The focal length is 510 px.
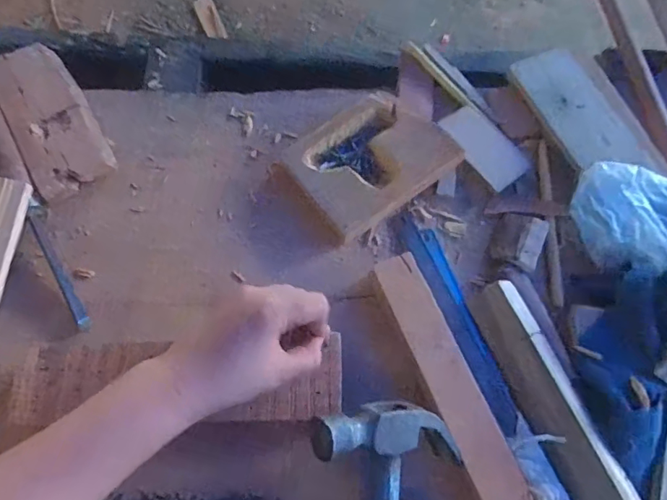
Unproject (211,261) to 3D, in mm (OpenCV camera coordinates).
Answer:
(-112, 10, 468)

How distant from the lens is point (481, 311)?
17.85 inches

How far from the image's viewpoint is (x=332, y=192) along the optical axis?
48.2 cm

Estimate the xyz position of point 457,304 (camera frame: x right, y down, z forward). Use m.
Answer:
(0.109, 0.048, 0.459)

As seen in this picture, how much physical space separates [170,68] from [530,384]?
0.470m

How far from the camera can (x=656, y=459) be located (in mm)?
398

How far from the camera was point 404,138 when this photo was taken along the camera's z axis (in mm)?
494

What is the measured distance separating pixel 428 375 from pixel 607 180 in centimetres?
24.9

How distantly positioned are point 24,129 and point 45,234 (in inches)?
4.11

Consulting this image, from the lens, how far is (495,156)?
513 mm

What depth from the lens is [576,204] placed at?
481mm

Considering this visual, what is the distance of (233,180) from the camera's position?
49.1 centimetres

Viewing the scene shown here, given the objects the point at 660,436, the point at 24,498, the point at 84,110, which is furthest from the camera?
the point at 84,110

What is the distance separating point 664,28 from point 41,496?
2.487ft

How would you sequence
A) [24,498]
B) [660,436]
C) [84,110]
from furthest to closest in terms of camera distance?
[84,110] > [660,436] > [24,498]

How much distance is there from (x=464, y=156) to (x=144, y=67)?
1.152 feet

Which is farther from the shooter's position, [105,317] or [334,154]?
[334,154]

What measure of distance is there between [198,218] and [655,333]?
1.307 feet

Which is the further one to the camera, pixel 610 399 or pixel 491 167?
pixel 491 167

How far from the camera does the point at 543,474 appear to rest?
39.2cm

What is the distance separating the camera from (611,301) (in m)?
0.445

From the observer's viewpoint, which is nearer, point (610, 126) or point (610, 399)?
point (610, 399)

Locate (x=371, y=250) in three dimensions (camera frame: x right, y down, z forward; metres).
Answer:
(0.034, 0.000, 0.476)
